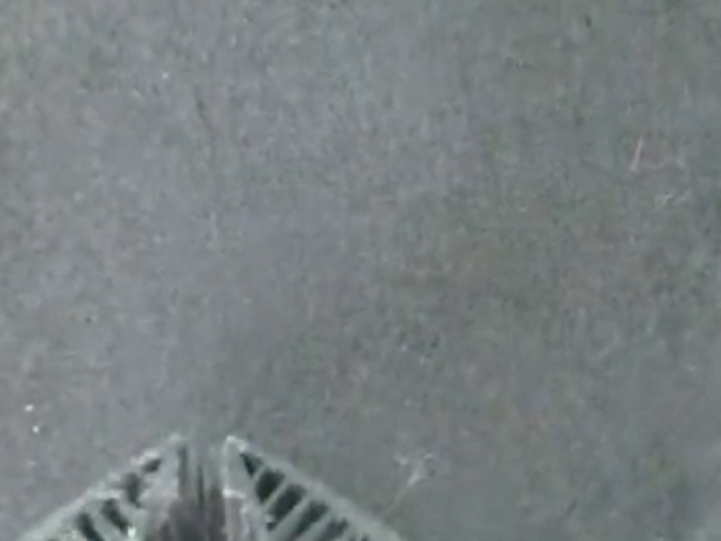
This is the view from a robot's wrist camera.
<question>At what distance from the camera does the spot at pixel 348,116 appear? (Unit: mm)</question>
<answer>150 millimetres</answer>
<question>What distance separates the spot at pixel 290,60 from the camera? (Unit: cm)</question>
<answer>14.9 centimetres</answer>
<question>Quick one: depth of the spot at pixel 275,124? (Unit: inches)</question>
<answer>5.8 inches</answer>
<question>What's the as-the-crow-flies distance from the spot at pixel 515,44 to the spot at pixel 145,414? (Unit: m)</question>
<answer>0.083 metres</answer>
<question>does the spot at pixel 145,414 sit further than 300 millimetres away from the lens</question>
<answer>nope</answer>
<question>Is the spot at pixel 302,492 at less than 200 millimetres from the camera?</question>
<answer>yep</answer>
